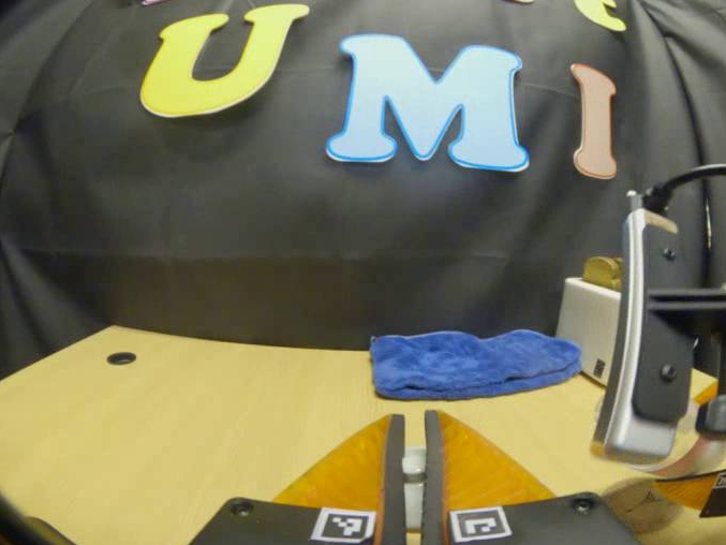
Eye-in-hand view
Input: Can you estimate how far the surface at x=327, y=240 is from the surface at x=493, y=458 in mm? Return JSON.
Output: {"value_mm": 555}
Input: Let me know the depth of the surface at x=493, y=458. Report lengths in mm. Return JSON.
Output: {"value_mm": 93}
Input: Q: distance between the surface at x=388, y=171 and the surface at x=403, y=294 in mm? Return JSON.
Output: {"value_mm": 265}
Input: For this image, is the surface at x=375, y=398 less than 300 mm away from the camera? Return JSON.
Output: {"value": false}
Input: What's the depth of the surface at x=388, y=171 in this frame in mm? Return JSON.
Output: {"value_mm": 610}
